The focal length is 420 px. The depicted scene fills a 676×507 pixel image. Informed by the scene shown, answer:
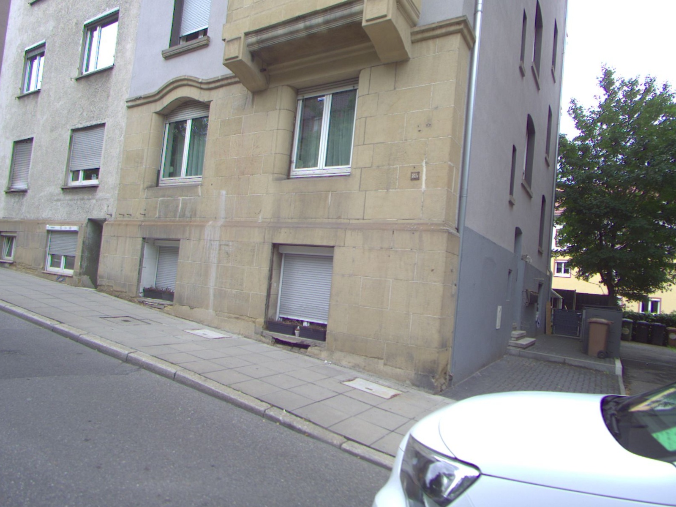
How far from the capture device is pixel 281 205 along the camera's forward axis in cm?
800

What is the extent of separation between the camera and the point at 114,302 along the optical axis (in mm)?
9907

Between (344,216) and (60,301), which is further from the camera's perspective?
(60,301)

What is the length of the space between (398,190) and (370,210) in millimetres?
567

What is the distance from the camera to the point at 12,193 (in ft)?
47.8

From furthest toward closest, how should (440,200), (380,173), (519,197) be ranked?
(519,197)
(380,173)
(440,200)

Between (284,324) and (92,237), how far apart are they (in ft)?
24.1

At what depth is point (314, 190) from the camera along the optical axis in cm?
760

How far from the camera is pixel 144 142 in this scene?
1073 cm

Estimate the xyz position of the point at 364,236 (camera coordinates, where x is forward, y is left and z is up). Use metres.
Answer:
(6.81, -0.44, 0.27)

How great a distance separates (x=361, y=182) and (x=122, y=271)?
268 inches

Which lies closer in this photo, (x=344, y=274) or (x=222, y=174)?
(x=344, y=274)

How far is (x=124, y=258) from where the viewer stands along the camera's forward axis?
10532 mm

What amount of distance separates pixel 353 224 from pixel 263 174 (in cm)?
240

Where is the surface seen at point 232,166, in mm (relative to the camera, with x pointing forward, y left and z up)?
(8869, 2188, 1738)

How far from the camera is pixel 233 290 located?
27.4 ft

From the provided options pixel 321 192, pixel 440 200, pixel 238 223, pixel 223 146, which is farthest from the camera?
pixel 223 146

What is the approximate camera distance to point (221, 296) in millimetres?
8526

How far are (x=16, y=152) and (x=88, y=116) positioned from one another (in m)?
4.74

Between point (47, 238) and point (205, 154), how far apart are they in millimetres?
6824

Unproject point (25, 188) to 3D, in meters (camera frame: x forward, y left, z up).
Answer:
(14.38, 10.24, 2.04)

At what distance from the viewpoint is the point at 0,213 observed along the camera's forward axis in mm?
15034
